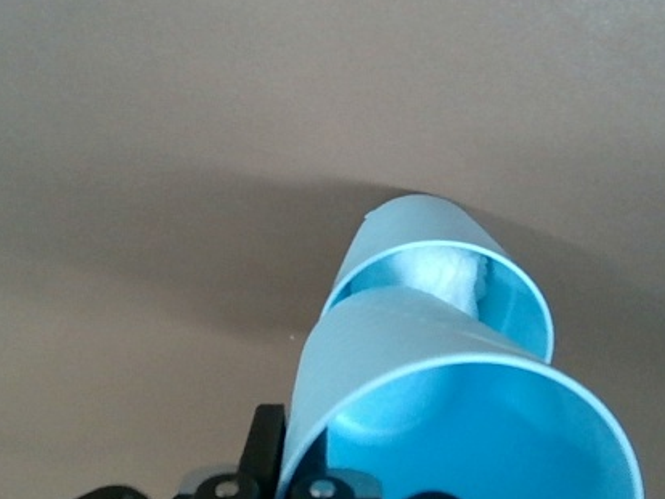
- From the camera, how far is the spot at [436, 52]? Round it. Tell me briefly.
- Around 10 inches.
- Work out how far the blue cup at [468, 464] is from the camera's viewpoint. Round it. Tell me briefly.
- Close to 7 inches.
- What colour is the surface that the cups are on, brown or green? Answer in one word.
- Brown
- Between the spot at [257, 315] and the spot at [28, 18], which is at greater depth? Tell me briefly.
- I think the spot at [257, 315].
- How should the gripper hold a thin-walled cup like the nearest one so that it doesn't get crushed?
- Gently, with a light grip
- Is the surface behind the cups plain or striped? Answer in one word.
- Plain
